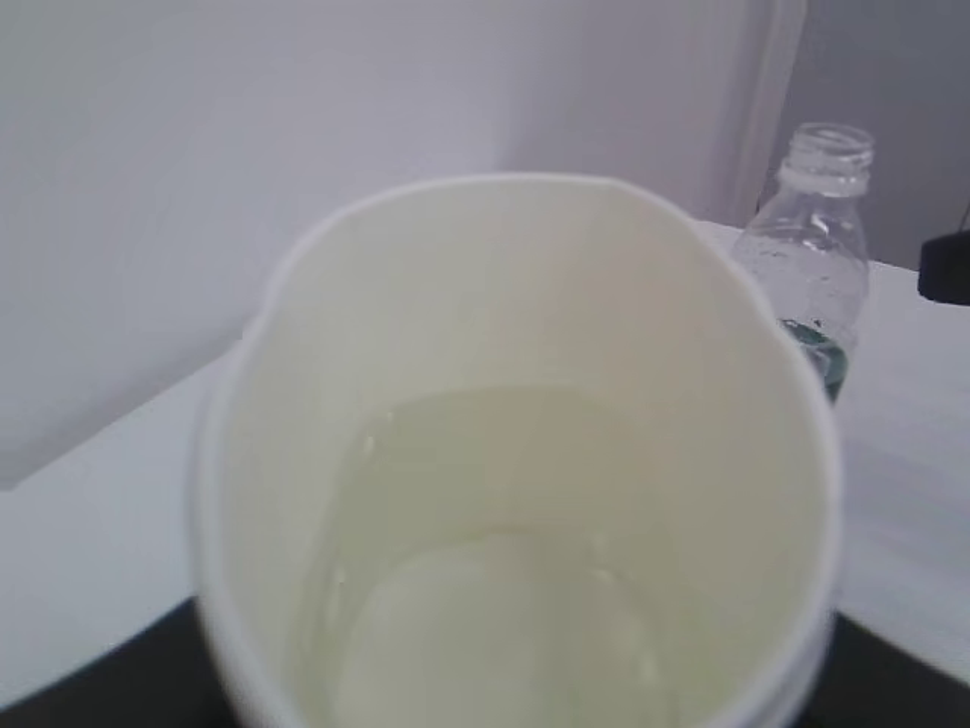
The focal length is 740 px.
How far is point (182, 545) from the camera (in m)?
0.329
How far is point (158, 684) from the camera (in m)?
0.067
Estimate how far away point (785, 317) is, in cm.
29.2
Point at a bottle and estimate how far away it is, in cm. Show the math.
Location: (804, 243)
Endpoints: (734, 257), (867, 263)
Size in the image = √((867 − 734)² + (263 − 257)²) = 133 px
Real size ≈ 5.1 cm
Distance from the camera = focal length × real size ÷ size in the image = 740 × 5.1 ÷ 133 = 28.4 cm
